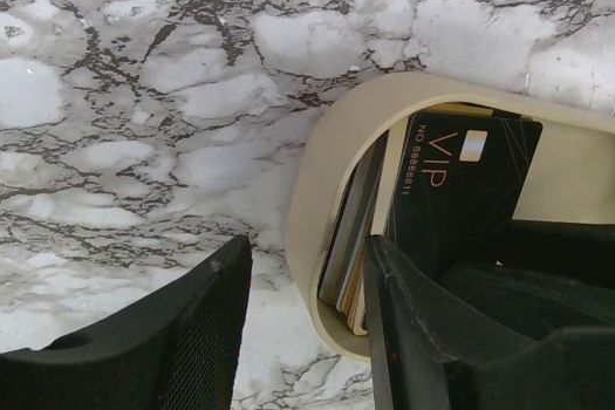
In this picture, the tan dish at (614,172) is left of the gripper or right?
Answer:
My answer: right.
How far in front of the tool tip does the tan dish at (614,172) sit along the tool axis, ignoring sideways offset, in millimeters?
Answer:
Close to 83 mm.
